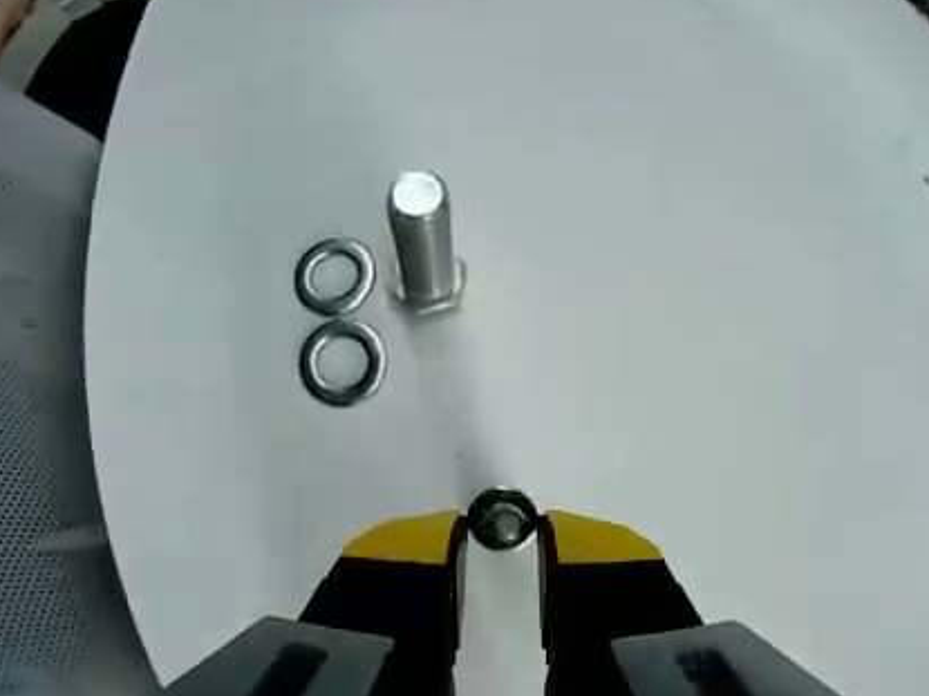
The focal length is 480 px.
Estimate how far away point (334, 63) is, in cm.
25.1
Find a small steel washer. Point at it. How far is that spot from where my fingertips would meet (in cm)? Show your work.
Where the fingertips would meet: pixel (522, 501), depth ≈ 12.8 cm
Small steel washer: pixel (332, 330), depth ≈ 18.5 cm
Forward = object depth - fingertip depth = 18.5 - 12.8 = 5.7 cm
Right of the fingertips ≈ -7.2 cm
Down from the fingertips ≈ -4.6 cm
Total distance = √(forward² + right² + down²) = √(5.7² + (-7.2)² + (-4.6)²) = 10.3 cm
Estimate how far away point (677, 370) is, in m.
0.186
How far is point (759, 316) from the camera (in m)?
0.198
